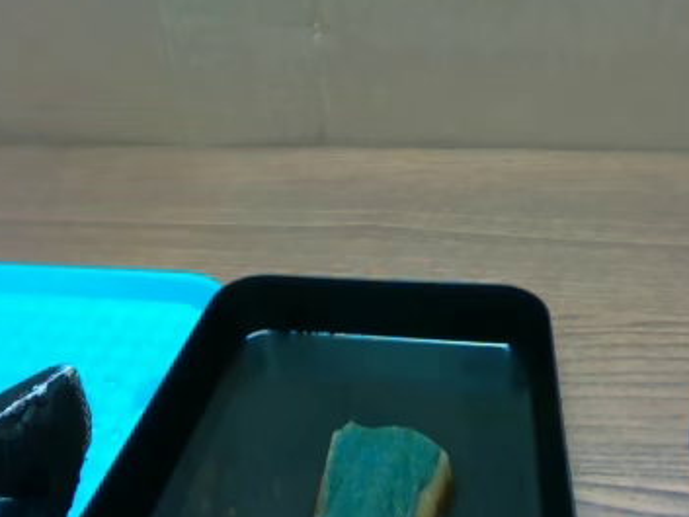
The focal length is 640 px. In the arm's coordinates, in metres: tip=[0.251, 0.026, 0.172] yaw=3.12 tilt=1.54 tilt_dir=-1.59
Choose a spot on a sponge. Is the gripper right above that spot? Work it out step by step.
Sponge: at (383, 475)
Where the gripper would land: below the picture
Error right in the picture ≈ -0.009 m
Error up in the picture ≈ 0.109 m
Picture right, in the arm's axes = (cos(yaw), sin(yaw)) = (cos(3.12), sin(3.12)) = (-1.000, 0.022)
Picture up, in the arm's axes = (-sin(yaw), cos(yaw)) = (-0.022, -1.000)
Move = error right × picture right + error up × picture up = -0.009 × (-1.000, 0.022) + 0.109 × (-0.022, -1.000) = (0.007, -0.109) m
Target = tip + move = (0.251, 0.026) + (0.007, -0.109) = (0.258, -0.083) m
Length of the move = √(0.007² + (-0.109)²) = 0.109 m
Lined up (within 0.02 m)? 0.109 ≥ 0.02, so no
